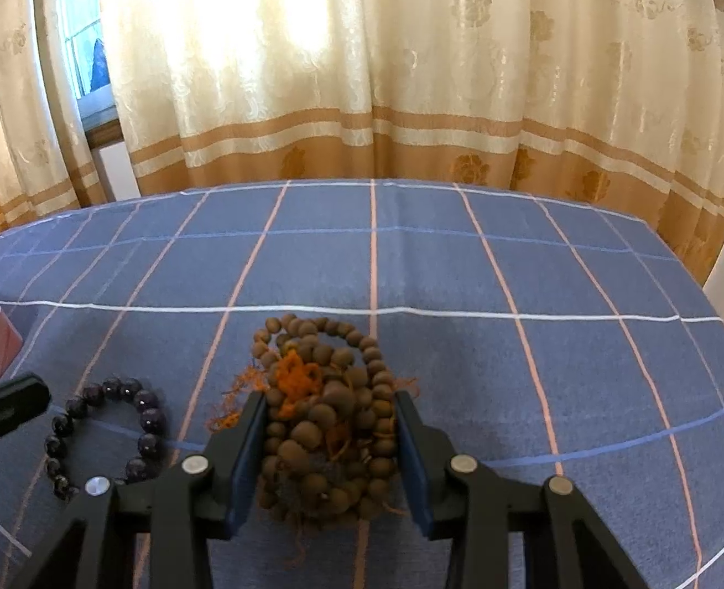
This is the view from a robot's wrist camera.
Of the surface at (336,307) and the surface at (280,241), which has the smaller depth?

the surface at (336,307)

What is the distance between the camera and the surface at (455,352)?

17.5 cm

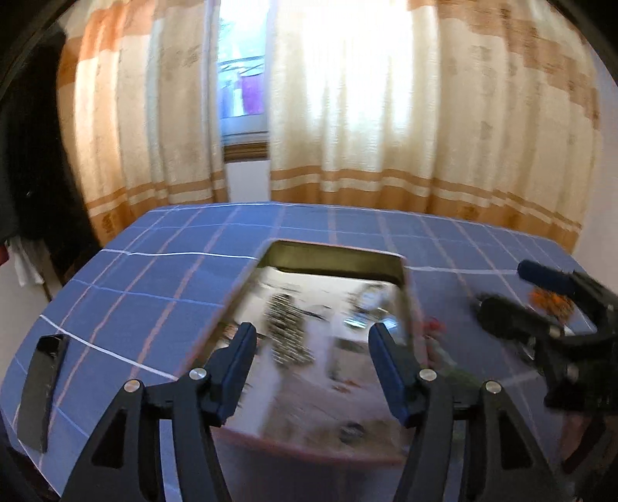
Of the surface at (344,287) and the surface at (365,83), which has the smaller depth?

the surface at (344,287)

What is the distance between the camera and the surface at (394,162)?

74.3 cm

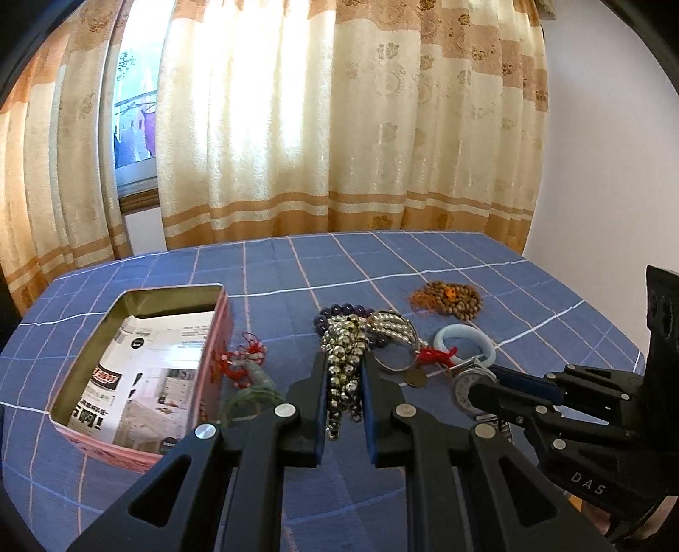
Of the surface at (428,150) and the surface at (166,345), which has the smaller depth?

the surface at (166,345)

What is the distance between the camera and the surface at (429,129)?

83.5 cm

